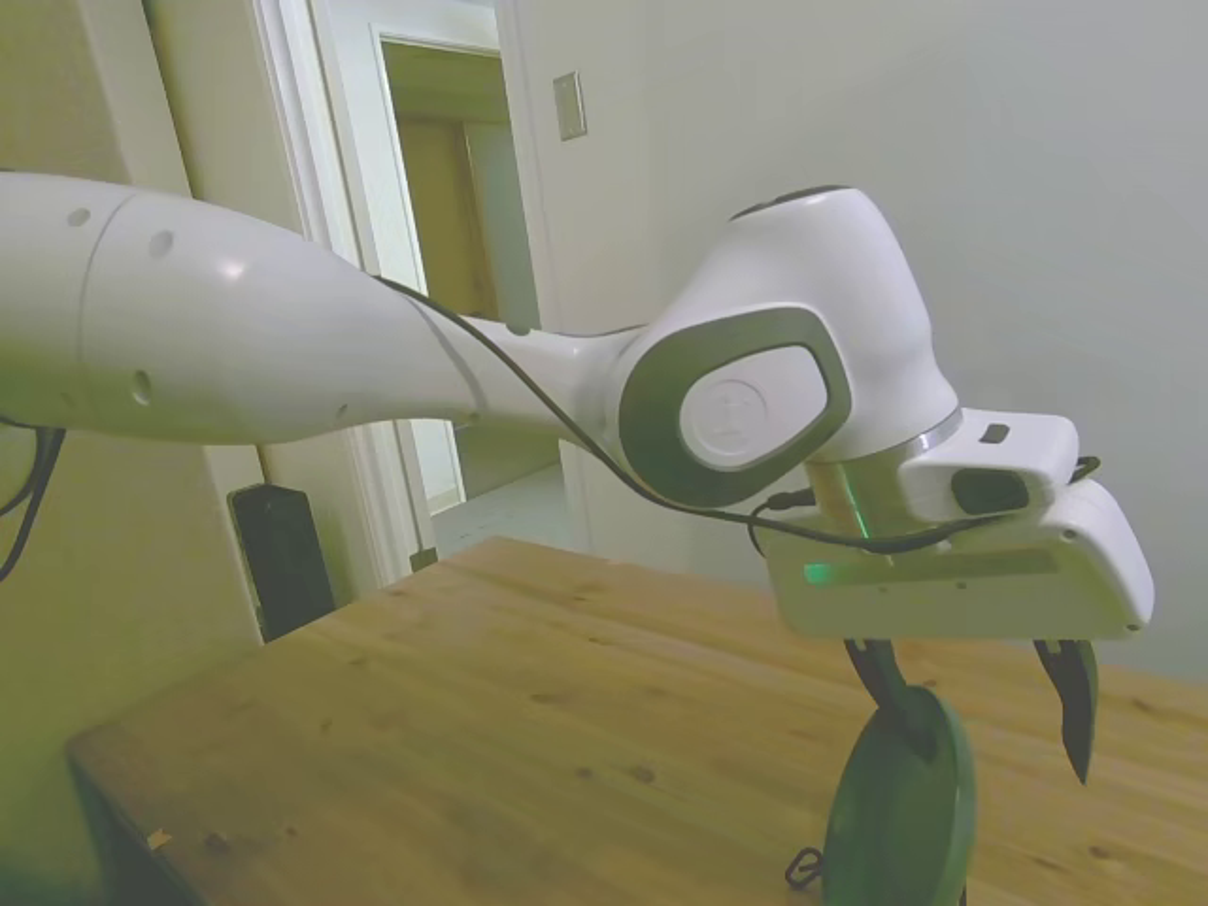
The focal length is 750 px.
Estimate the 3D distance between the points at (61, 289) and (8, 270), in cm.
2.0
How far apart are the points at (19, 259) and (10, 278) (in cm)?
0.8
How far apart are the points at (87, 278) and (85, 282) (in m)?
0.002
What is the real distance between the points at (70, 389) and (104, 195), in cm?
8.1
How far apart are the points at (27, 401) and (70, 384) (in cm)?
2.6
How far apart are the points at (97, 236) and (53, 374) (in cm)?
5.7
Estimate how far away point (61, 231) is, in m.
0.290
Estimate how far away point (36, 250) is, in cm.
28.6
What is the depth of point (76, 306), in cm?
28.7
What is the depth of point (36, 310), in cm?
28.6
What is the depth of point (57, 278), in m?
0.286
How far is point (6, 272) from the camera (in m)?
0.284
